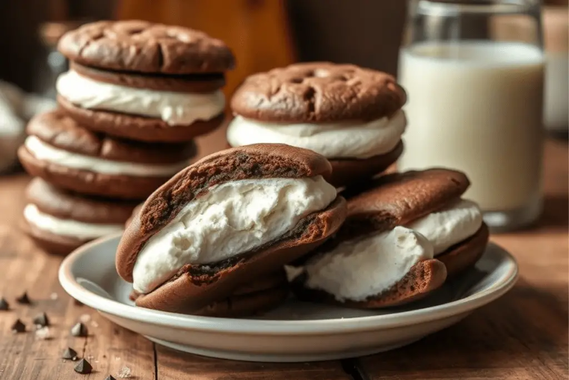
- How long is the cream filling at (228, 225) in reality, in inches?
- 3.3 inches.
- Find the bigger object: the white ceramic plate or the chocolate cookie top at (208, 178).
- The white ceramic plate.
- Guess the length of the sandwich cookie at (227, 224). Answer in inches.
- 3.7 inches.
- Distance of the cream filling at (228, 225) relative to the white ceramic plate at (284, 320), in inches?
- 2.2 inches.
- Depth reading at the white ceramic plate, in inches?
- 20.3 inches.
